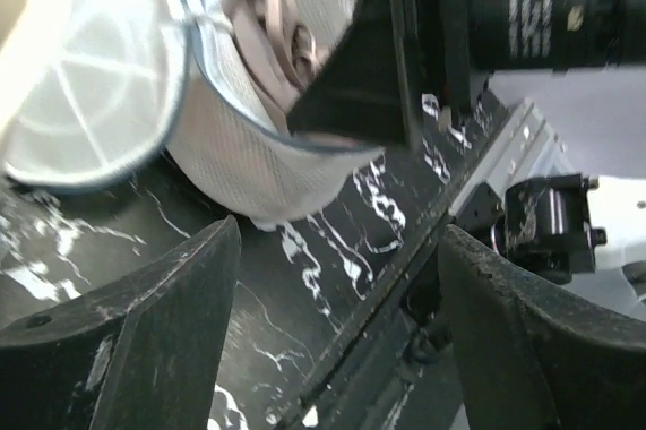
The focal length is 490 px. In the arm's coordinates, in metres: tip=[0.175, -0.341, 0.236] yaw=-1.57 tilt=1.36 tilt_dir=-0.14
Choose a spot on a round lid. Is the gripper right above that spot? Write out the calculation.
Round lid: at (92, 89)
Going straight down, the gripper lands at: (141, 325)
Offset right in the image ~ -0.066 m
Offset up in the image ~ 0.121 m
Image right, in the arm's axes = (cos(yaw), sin(yaw)) = (cos(-1.57), sin(-1.57)) = (0.001, -1.000)
Image up, in the arm's axes = (-sin(yaw), cos(yaw)) = (1.000, 0.001)
Move = offset right * image right + offset up * image up = -0.066 * (0.001, -1.000) + 0.121 * (1.000, 0.001) = (0.121, 0.066) m
Target = tip + move = (0.175, -0.341) + (0.121, 0.066) = (0.296, -0.275) m
Distance to move = sqrt(0.121**2 + 0.066**2) = 0.138 m
Lined up (within 0.02 m)? 0.138 >= 0.02, so no
